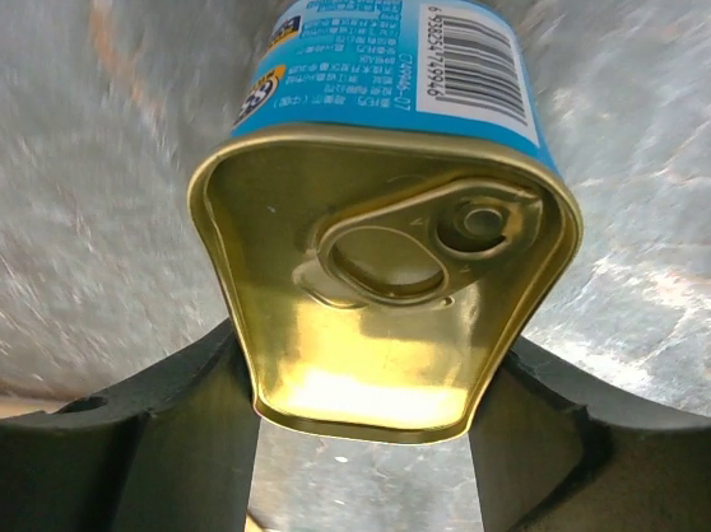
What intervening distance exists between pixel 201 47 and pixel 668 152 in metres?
0.11

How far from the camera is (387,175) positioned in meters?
0.07

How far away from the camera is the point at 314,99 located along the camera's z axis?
6.9 cm

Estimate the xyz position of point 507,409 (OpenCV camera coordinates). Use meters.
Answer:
(0.029, 0.027, 0.095)

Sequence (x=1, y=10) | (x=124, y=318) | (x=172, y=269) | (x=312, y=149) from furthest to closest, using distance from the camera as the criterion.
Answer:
(x=124, y=318)
(x=172, y=269)
(x=1, y=10)
(x=312, y=149)

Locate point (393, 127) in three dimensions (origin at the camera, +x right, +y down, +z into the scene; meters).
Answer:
(0.005, -0.018, 0.065)

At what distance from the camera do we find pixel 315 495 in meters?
0.38

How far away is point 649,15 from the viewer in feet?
0.30

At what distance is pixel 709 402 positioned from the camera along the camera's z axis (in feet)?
0.63

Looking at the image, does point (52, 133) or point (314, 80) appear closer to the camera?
point (314, 80)

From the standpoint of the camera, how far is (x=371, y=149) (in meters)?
0.06

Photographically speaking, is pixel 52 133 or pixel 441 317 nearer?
pixel 441 317

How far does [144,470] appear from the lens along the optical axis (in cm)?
6.6

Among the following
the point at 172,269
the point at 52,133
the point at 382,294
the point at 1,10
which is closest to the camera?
the point at 382,294

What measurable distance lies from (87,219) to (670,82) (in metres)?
0.17

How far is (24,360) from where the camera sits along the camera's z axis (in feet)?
0.87

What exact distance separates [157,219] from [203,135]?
0.04 m

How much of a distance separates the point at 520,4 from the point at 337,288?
64 millimetres

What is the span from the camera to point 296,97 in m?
0.07

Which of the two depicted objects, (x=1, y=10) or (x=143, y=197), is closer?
(x=1, y=10)

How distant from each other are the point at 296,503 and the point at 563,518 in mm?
380

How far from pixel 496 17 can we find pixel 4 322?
24.9 cm

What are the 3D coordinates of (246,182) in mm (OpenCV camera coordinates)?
(-16, -12, 73)
